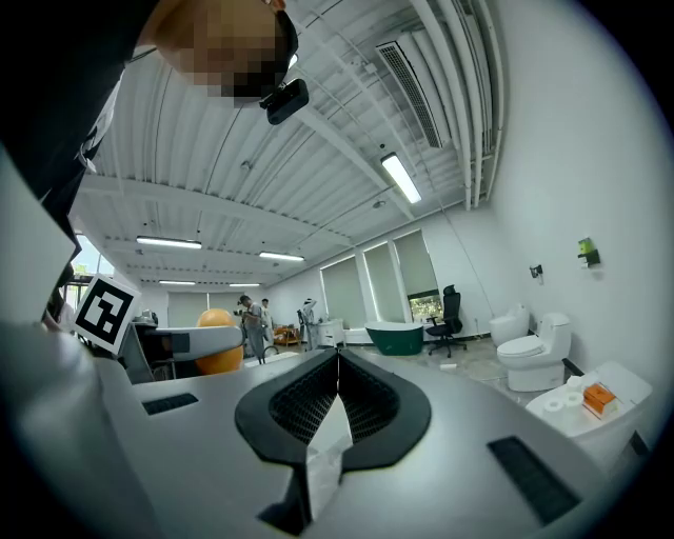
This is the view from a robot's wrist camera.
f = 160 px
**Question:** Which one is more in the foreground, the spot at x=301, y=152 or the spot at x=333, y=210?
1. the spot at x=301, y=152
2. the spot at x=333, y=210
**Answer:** 1. the spot at x=301, y=152

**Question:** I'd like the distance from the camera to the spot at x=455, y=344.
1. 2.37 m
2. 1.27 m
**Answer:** 1. 2.37 m

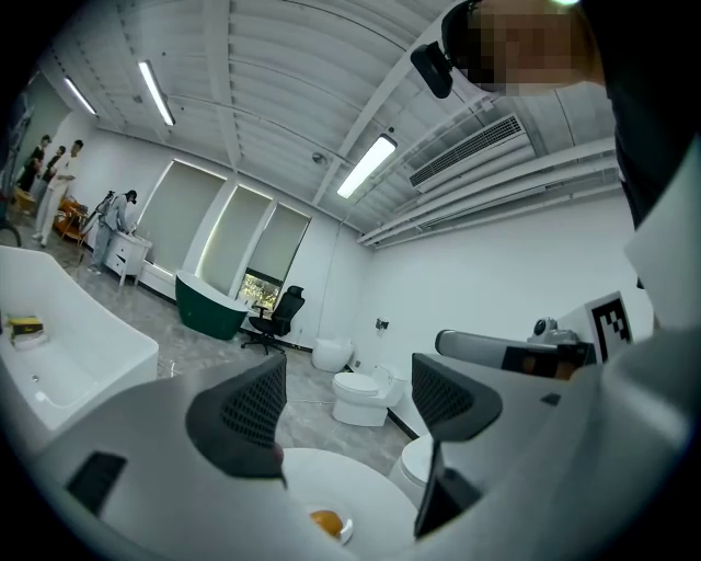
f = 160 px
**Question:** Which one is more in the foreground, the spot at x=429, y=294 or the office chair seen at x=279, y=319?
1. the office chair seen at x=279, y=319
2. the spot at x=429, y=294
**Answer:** 2. the spot at x=429, y=294

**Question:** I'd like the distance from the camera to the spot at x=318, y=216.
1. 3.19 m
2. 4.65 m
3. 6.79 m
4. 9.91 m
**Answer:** 1. 3.19 m

